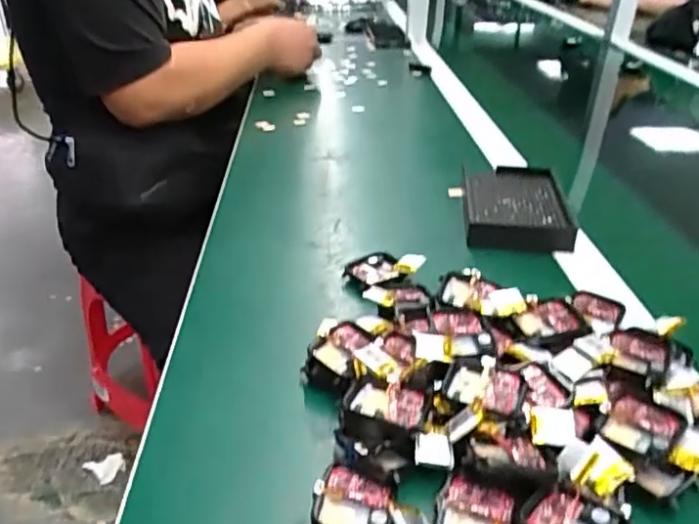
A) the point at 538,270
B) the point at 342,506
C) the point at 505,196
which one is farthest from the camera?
the point at 505,196

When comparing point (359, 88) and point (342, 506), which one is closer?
point (342, 506)

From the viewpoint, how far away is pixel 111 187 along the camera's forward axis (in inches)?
33.16

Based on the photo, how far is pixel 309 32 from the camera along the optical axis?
954mm

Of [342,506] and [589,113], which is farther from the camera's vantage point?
[589,113]

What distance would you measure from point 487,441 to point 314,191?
0.38 meters

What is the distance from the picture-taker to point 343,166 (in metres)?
0.68

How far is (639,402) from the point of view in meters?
0.33

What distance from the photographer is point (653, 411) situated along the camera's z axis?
1.076ft

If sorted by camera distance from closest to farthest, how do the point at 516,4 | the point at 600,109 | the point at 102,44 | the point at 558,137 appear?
the point at 102,44 < the point at 600,109 < the point at 558,137 < the point at 516,4

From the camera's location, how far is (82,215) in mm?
865

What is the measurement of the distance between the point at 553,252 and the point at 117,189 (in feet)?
2.00

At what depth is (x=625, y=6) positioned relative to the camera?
1313 millimetres

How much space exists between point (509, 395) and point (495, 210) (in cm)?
25.6

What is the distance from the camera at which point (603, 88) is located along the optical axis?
51.37 inches

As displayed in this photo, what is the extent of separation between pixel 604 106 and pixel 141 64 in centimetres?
101.2

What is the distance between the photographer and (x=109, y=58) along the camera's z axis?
2.391 ft

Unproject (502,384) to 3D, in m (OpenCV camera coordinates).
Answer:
(0.085, 0.068, 0.330)

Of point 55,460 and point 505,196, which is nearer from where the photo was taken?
point 505,196

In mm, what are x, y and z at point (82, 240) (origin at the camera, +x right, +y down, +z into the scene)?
(-408, -32, 898)

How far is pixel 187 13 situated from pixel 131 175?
0.24 meters

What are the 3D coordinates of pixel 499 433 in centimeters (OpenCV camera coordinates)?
(7.7, 8.9, 30.9)

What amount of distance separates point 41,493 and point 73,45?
0.86m
